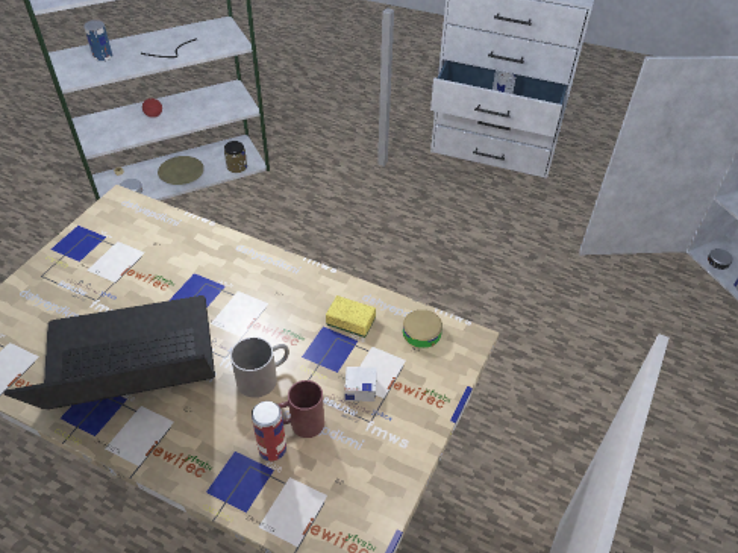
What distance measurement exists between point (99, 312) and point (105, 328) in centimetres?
4.7

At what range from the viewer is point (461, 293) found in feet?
8.44

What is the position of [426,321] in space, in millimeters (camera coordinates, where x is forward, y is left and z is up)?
(1524, -124, -98)

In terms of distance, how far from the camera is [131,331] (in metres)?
1.52

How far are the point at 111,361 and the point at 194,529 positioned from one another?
0.73 meters

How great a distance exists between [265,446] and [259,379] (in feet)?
0.49

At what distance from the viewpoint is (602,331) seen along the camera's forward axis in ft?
8.09

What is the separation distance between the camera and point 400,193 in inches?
115.73

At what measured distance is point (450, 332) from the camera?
155.0 cm

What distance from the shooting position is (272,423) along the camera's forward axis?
4.071ft

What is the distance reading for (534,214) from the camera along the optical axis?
9.406ft

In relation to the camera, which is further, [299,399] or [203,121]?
[203,121]

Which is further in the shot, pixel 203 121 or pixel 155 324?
pixel 203 121

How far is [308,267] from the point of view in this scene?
1.68 metres

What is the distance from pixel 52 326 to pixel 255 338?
462 millimetres

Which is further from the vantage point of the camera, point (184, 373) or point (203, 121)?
point (203, 121)

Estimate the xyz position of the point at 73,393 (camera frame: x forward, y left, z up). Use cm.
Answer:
(131.1, 53.9, -21.3)
